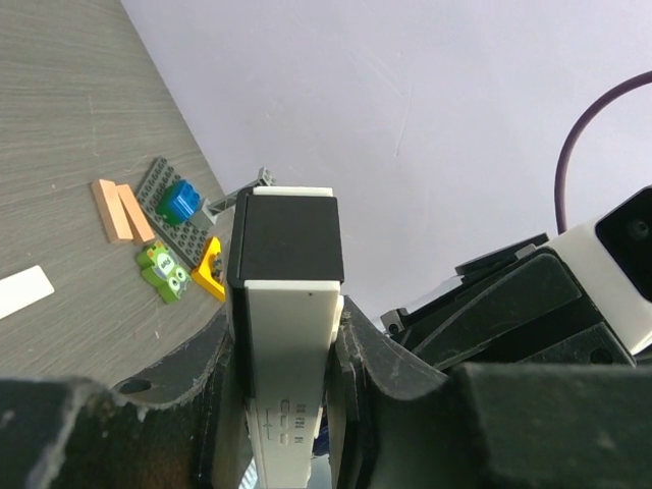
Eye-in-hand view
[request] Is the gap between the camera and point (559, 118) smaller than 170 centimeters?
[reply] yep
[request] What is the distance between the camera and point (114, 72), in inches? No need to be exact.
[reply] 25 inches.
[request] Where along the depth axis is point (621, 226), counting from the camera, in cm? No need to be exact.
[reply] I'd say 19 centimeters.
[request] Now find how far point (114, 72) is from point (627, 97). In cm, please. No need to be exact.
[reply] 79 centimeters
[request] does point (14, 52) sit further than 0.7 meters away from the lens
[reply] nope
